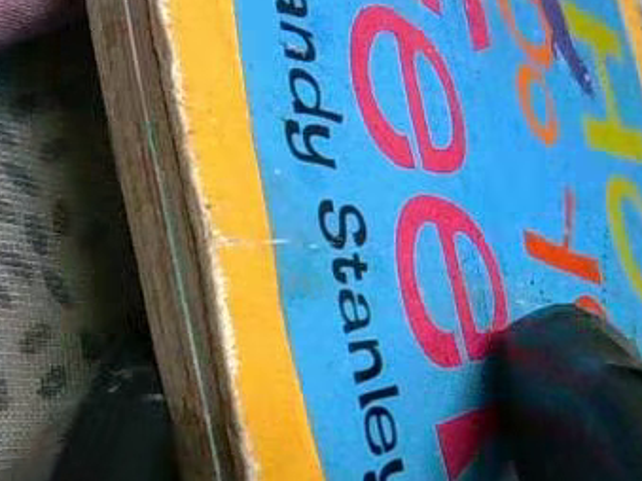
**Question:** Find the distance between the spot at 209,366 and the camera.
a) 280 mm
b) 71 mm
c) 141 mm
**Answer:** b)

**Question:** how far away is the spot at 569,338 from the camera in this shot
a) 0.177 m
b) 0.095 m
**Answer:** b)

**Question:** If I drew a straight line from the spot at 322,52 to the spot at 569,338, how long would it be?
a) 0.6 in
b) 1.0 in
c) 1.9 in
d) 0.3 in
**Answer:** c)

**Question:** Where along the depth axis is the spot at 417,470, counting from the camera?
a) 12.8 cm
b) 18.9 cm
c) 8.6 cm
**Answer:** c)

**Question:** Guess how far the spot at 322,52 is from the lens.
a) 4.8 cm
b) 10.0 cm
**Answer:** b)

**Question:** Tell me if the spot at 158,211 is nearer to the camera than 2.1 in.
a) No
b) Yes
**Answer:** a)

